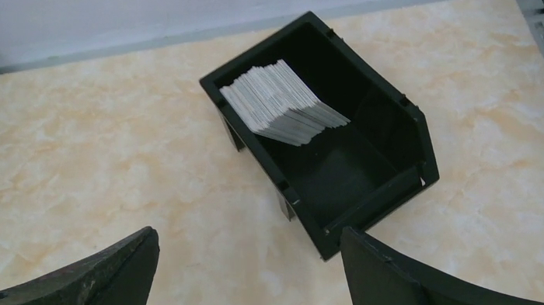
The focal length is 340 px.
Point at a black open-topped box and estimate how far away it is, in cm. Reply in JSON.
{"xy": [345, 177], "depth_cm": 32.1}
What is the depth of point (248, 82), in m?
0.282
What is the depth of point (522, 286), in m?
0.270
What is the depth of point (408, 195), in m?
0.275
